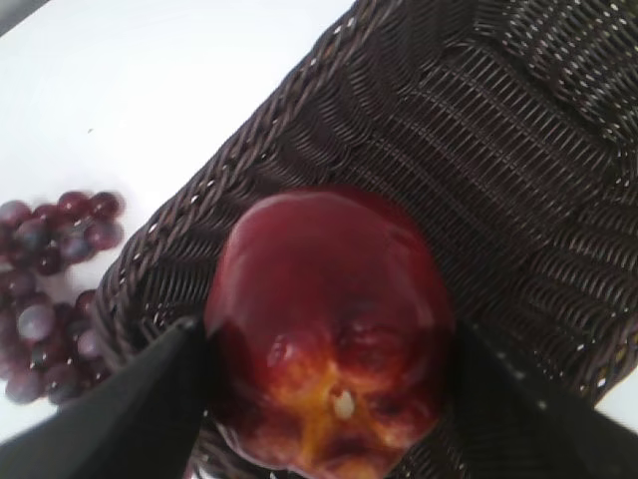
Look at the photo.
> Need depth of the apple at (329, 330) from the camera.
9.9 cm
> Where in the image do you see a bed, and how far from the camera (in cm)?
no bed in view
